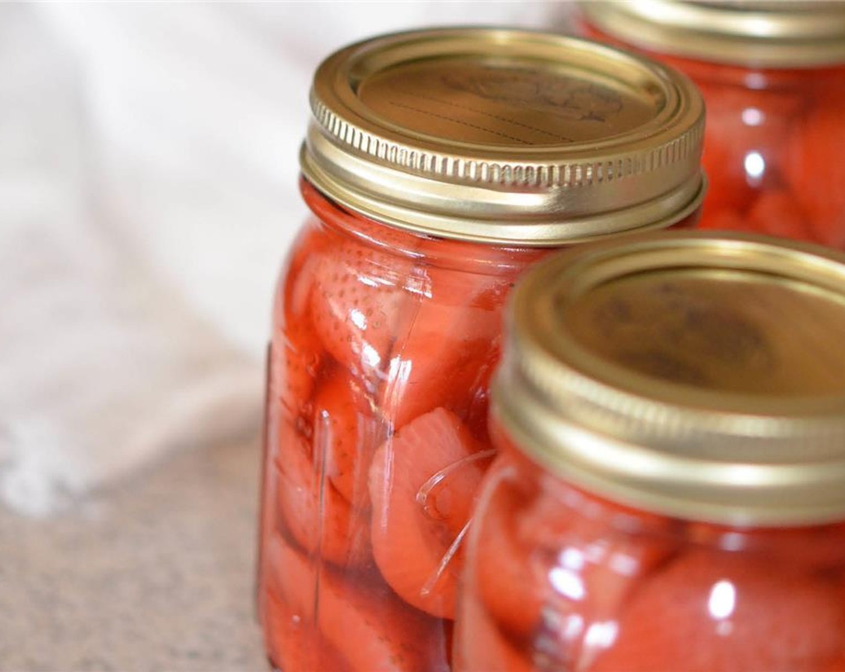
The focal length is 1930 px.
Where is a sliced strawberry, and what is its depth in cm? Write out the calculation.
Position in the image: (424, 508)
Edges: (416, 606), (434, 410)
Apparent size = √((434 − 416)² + (606 − 410)²) = 197 px
True size ≈ 3.6 cm
Depth = focal length × true size / apparent size = 1930 × 3.6 / 197 = 35.3 cm
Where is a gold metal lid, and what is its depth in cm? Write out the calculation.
Position in the image: (503, 137)
Edges: (310, 123), (699, 150)
Apparent size = √((699 − 310)² + (150 − 123)²) = 390 px
True size ≈ 7.1 cm
Depth = focal length × true size / apparent size = 1930 × 7.1 / 390 = 35.1 cm
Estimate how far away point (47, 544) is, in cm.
45.8
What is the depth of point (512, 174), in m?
0.333
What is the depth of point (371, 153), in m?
0.343
